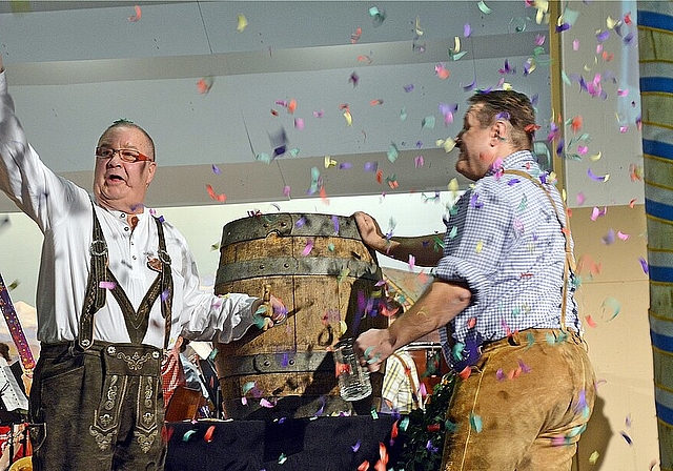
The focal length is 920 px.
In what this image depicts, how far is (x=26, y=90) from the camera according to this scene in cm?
605

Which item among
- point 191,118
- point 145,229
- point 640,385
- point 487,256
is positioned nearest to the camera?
point 487,256

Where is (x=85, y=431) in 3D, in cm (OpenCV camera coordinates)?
(-60, 47, 218)

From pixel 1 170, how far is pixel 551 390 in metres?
1.41

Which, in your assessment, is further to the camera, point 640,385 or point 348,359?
point 640,385

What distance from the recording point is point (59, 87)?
600cm

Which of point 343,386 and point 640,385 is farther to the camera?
point 640,385

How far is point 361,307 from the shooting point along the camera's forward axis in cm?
280

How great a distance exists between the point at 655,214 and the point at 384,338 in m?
1.25

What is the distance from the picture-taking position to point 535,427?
1989mm

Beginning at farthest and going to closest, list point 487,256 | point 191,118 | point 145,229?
point 191,118
point 145,229
point 487,256

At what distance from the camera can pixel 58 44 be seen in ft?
18.2

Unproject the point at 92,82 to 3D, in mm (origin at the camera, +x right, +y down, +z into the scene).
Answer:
(-1593, -997, 5984)

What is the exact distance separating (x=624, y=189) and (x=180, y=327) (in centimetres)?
168

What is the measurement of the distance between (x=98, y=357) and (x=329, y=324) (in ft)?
2.49

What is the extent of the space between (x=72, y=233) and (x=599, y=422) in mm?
1898

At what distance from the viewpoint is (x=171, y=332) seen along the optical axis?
2543 mm

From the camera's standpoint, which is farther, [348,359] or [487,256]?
[348,359]

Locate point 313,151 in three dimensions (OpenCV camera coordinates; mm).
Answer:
(-148, -547, 6016)

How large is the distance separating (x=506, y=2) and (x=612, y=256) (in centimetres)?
236

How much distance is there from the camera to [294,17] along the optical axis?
5.40 m

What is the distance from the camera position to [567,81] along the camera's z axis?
339 centimetres

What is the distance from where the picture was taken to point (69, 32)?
5.53m
